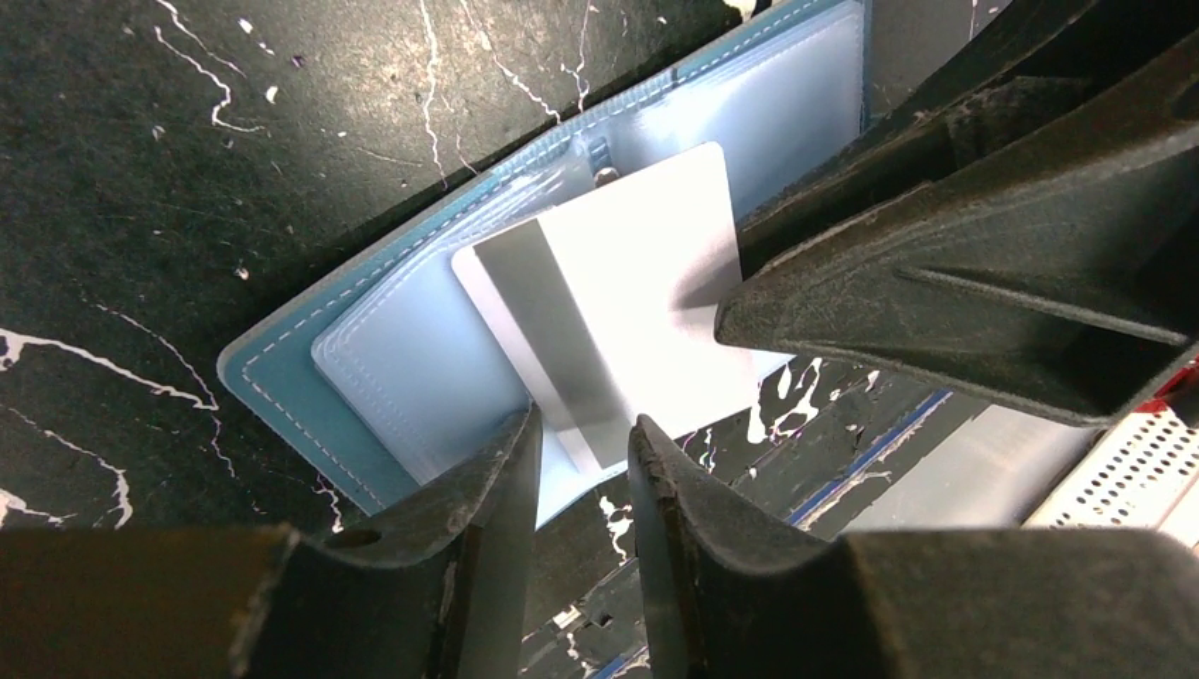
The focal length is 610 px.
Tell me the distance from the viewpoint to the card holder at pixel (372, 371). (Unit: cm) 12 cm
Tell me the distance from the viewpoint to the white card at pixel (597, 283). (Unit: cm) 13 cm
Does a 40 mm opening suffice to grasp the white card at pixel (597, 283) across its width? No
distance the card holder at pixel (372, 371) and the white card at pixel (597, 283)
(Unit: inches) 2 in
